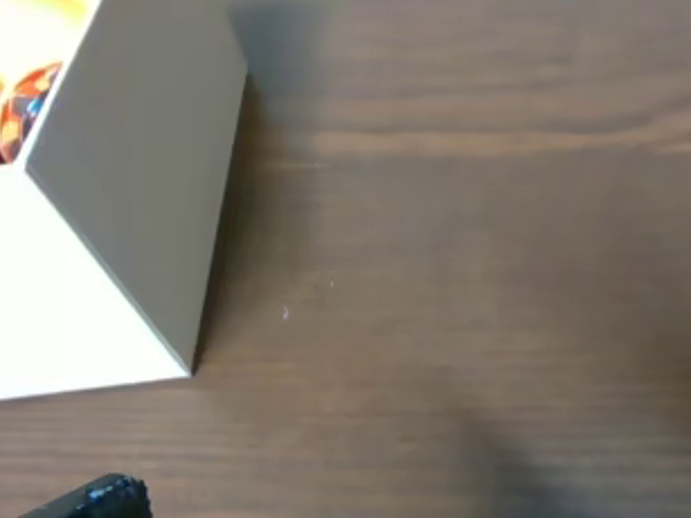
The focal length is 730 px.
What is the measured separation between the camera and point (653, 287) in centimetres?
24.6

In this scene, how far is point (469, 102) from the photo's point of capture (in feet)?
1.098

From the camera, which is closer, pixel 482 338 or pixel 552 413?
pixel 552 413

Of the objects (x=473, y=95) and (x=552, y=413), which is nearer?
(x=552, y=413)

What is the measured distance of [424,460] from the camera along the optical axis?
227 mm

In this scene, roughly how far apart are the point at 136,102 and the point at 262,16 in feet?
0.597

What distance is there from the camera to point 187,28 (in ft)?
1.028

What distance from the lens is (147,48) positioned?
0.891 feet

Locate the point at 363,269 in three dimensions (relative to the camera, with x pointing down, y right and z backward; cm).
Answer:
(0.4, 0.8, -28.4)

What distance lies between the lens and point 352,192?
0.312m

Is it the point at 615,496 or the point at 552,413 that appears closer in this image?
the point at 615,496

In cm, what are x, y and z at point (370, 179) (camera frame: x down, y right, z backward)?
(-3.4, 1.1, -31.6)

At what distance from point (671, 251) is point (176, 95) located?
0.195 m

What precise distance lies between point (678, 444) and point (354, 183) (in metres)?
0.170

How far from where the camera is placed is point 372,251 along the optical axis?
289 millimetres

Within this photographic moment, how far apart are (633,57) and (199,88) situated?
0.196 meters

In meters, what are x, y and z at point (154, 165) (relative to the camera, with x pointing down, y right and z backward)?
(-0.031, -0.063, -0.264)

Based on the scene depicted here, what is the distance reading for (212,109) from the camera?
0.330m

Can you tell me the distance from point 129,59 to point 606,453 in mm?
199

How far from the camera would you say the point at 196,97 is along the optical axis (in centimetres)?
31.3

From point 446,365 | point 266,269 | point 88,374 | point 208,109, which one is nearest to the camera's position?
point 446,365

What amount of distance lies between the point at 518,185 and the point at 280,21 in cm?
18.6

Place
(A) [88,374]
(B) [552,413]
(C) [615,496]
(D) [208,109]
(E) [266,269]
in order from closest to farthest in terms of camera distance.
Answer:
(C) [615,496] < (B) [552,413] < (A) [88,374] < (E) [266,269] < (D) [208,109]
